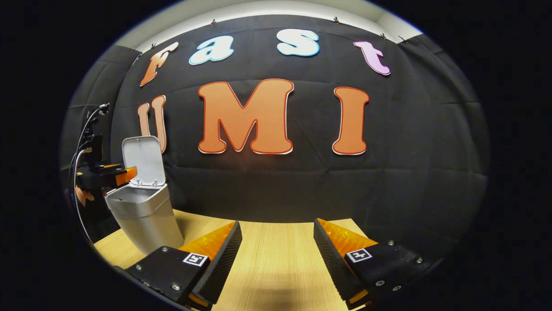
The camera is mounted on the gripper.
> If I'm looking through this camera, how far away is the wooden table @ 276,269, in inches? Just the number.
12.7
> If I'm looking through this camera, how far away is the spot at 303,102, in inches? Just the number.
18.9
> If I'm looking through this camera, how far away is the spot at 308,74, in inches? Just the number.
18.3
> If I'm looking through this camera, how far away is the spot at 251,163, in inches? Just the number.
20.7
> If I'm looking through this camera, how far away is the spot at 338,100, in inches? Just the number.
18.8
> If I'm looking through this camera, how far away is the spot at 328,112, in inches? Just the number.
19.1
